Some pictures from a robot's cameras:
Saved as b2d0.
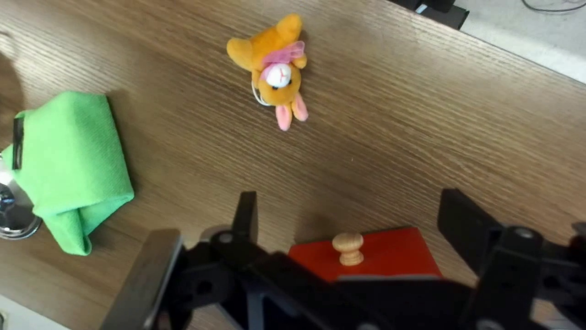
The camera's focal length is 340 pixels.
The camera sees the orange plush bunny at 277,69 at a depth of 255 mm.
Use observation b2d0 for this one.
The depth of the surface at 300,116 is 284 mm.
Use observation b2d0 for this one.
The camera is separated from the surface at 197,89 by 302 mm.
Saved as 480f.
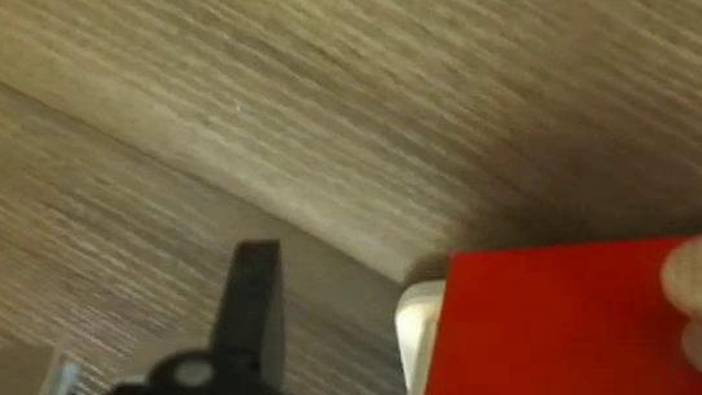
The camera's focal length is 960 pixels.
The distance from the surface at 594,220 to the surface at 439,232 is 38 mm.
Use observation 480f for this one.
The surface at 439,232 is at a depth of 238 mm.
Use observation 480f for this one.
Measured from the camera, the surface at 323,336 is 260 mm away.
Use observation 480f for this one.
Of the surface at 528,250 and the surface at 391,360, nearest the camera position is the surface at 528,250.
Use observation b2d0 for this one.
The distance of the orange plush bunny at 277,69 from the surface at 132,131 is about 164 mm.
